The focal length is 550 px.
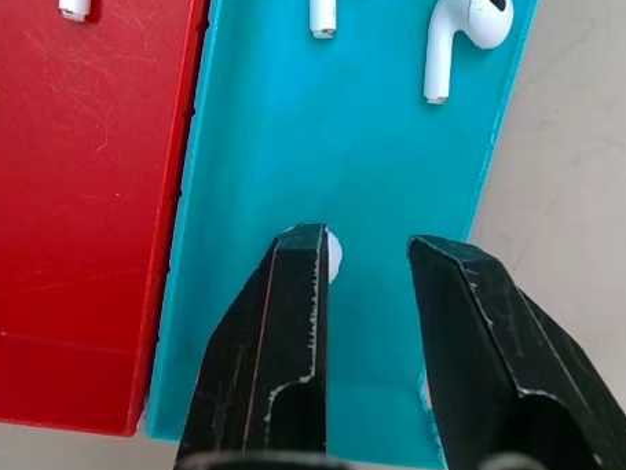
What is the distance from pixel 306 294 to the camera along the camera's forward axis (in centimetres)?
7.3

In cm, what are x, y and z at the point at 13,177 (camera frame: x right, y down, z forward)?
(-7.3, -1.4, 13.3)

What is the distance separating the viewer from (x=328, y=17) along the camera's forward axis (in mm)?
126

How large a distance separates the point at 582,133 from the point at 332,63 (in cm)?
7.3

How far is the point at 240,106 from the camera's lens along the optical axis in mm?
133

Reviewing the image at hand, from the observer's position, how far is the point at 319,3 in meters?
0.125

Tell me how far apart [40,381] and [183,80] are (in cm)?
8.2

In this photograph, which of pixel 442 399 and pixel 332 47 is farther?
pixel 332 47

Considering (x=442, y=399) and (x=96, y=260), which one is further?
(x=96, y=260)

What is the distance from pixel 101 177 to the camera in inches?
5.33

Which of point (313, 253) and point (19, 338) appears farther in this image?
point (19, 338)

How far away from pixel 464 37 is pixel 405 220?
1.93 inches

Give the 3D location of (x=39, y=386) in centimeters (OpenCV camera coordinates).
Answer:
(-6.5, 3.6, 13.1)

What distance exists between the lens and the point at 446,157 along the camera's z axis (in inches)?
5.58

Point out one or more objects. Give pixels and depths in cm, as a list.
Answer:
- blue tray (354, 160): 13.9 cm

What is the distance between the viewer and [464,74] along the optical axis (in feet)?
0.447

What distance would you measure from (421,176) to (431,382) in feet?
0.227

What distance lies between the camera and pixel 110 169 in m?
0.135
